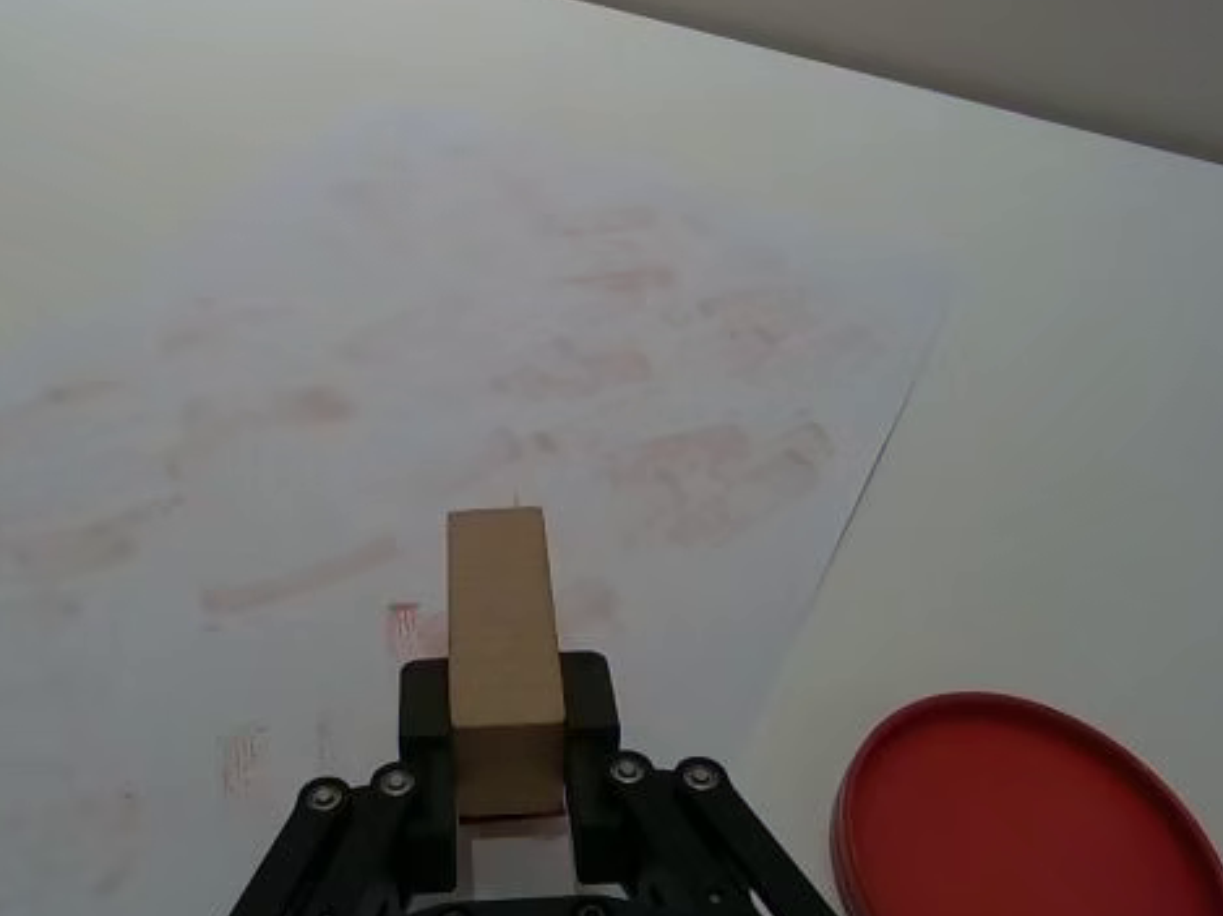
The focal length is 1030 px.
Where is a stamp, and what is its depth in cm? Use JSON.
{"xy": [501, 627], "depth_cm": 17.5}
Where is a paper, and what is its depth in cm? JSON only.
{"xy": [301, 476], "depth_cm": 25.0}
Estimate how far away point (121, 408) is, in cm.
26.4
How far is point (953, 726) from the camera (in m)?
0.21
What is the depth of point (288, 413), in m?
0.27
